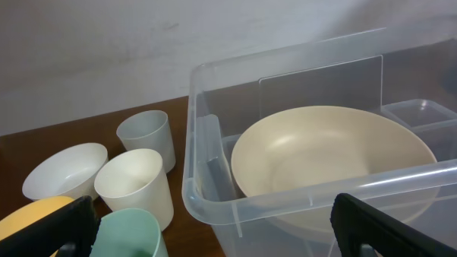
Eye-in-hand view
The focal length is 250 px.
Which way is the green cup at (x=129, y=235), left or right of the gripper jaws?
Left.
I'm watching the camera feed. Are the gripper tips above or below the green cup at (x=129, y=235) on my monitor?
Above.
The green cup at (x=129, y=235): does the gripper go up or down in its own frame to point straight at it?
Down.
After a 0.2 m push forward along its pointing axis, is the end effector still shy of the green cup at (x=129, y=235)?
No.
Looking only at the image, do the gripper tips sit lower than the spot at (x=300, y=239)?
No.
